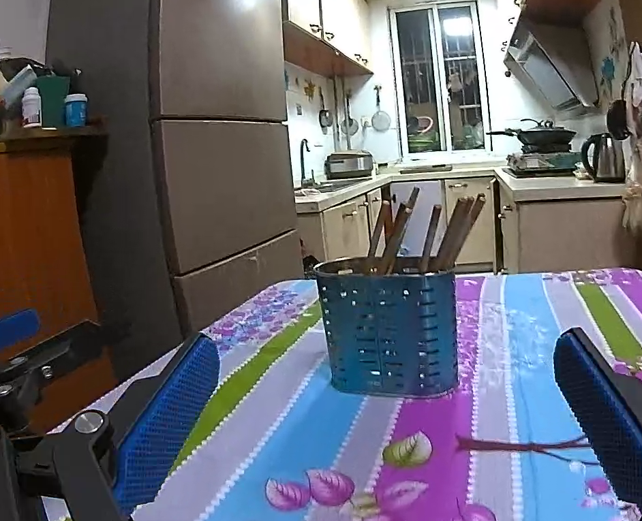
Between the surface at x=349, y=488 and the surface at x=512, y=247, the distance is 171.5 cm.
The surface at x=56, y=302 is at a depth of 84.9 cm.
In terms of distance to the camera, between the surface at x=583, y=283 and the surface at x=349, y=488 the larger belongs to the surface at x=583, y=283.
